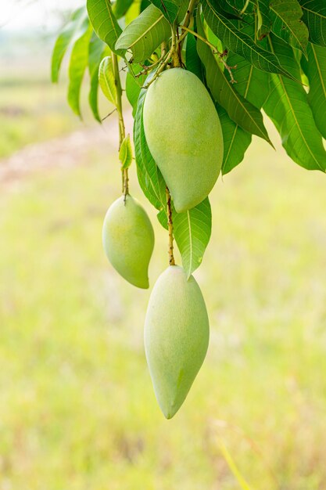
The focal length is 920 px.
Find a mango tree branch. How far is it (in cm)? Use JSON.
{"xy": [120, 118], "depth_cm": 97.7}
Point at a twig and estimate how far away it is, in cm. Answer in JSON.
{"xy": [170, 228], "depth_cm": 89.2}
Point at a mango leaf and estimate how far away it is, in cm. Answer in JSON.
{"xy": [228, 92], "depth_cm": 91.9}
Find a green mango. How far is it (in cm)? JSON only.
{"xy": [175, 337], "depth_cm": 90.2}
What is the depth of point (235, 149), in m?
1.000
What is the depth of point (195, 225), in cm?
93.5
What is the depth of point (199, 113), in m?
0.814
